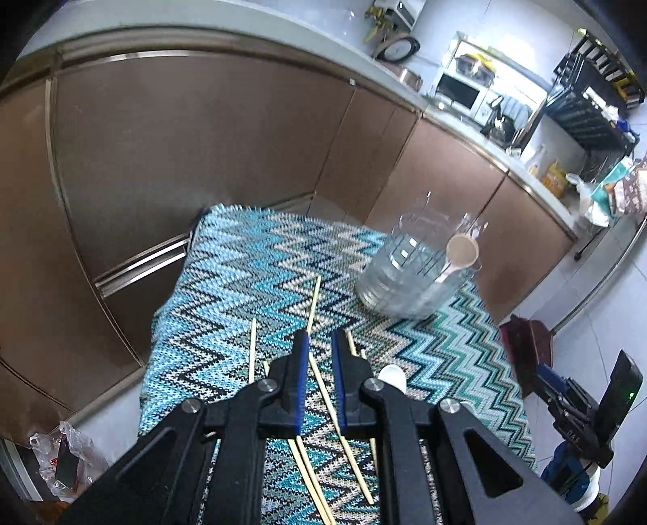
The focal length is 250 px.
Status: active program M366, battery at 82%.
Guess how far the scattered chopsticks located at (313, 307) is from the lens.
32.5 cm.
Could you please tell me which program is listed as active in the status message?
Program M366.
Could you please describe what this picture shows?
A two-fingered gripper reaches over a surface covered with a blue, white and black zigzag cloth, where chopsticks and a clear container holding utensils sit in a kitchen with brown cabinets.
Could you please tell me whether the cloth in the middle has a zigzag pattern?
Yes, the cloth has a zigzag pattern.
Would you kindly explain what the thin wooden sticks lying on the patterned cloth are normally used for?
They are chopsticks, which are normally used for picking up and eating food.
